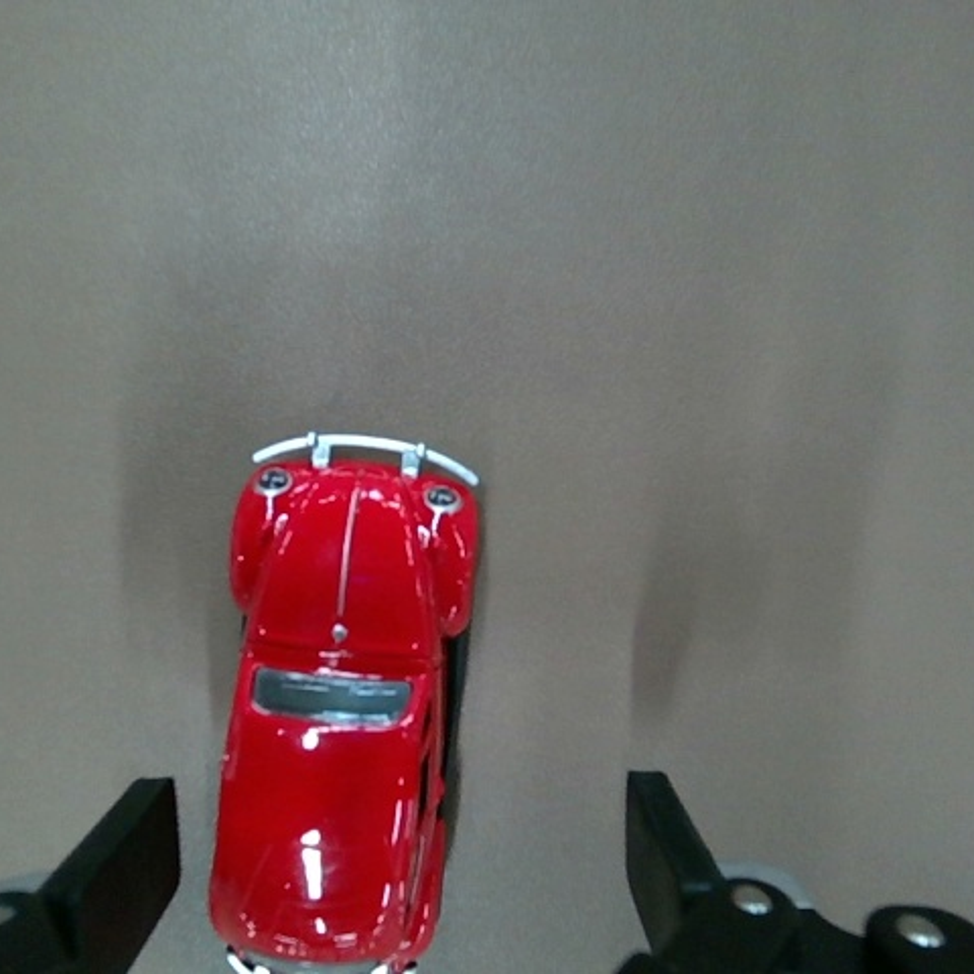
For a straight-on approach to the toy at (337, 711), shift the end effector 0.01 metres left and 0.03 metres up.
